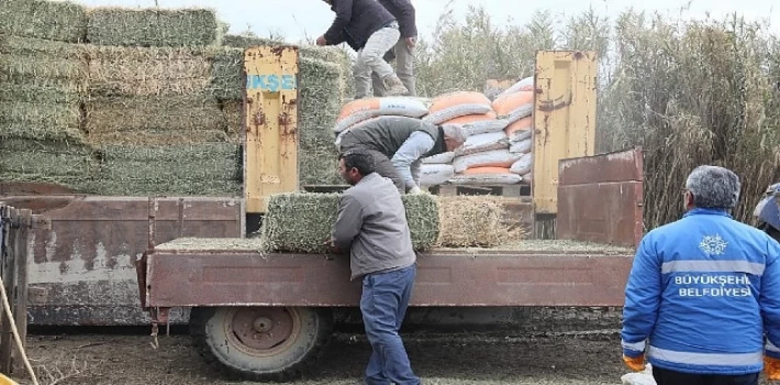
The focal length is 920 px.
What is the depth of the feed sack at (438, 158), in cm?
826.6
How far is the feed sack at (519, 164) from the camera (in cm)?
814.8
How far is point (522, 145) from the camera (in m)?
8.180
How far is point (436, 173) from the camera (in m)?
8.211
